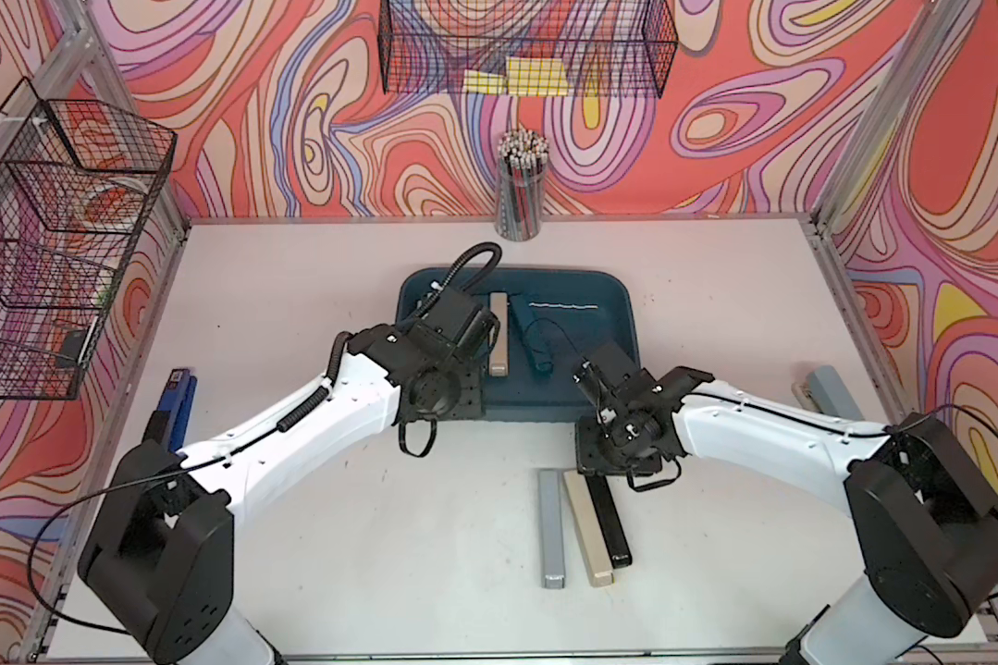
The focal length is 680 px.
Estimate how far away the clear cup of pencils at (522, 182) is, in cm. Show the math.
Edges: (522, 124), (522, 241)
Physical span: about 20.6 cm
Span in pixels = 241 - 124 = 117 px
Depth = focal length * physical span / span in pixels = 680 * 20.6 / 117 = 119.7 cm
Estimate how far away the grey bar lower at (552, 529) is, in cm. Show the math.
Edges: (550, 468), (553, 590)
Physical span: about 14.7 cm
Span in pixels = sqrt((553 - 550)^2 + (590 - 468)^2) = 122 px
Depth = focal length * physical span / span in pixels = 680 * 14.7 / 122 = 81.9 cm
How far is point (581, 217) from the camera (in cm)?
126.2
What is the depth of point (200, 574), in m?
0.42
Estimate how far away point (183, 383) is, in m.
0.97
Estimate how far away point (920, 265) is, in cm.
100.7
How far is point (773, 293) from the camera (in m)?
1.13
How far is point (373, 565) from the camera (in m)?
0.86
